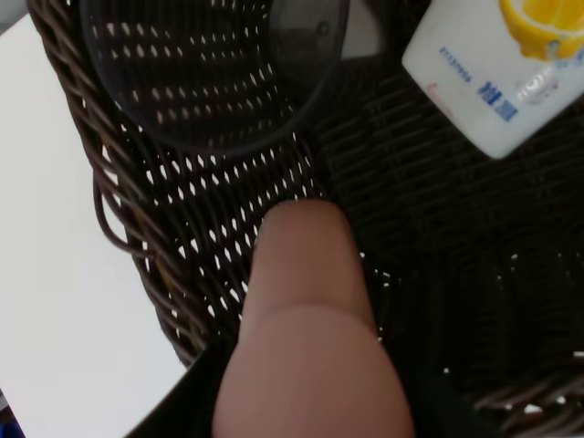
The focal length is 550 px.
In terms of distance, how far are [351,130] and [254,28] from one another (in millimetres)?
58

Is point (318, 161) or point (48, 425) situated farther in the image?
point (48, 425)

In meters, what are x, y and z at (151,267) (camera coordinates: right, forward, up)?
(-0.044, 0.175, -0.016)

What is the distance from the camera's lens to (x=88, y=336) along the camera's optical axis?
1.122 feet

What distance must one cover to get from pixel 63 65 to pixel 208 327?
92mm

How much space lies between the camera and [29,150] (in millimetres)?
323

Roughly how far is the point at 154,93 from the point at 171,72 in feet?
0.043

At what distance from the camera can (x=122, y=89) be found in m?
0.178

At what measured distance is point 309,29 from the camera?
8.56 inches

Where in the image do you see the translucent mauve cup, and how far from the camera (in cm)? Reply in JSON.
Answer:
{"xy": [205, 68], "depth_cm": 21.1}

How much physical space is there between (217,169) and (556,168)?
0.123m

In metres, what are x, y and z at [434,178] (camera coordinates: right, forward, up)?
(0.057, 0.224, 0.015)

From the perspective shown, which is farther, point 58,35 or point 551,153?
point 551,153

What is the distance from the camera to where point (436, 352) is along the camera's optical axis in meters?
0.171

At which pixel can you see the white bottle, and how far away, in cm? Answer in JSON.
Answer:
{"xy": [492, 82], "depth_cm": 17.2}

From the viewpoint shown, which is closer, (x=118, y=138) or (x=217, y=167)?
(x=118, y=138)

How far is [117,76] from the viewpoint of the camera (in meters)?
0.178

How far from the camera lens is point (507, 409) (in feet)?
0.459

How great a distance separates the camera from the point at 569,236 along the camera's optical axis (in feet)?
0.647

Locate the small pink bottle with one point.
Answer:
[311,328]
